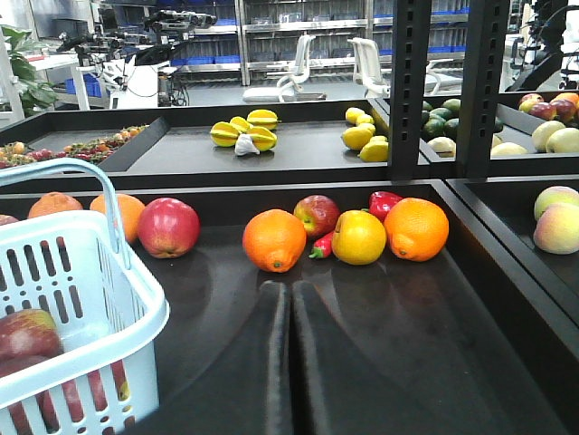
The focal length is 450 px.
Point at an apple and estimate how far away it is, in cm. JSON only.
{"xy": [169, 226], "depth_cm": 69.8}
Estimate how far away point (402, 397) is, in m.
0.070
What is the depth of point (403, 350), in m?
0.513
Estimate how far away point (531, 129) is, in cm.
129.0
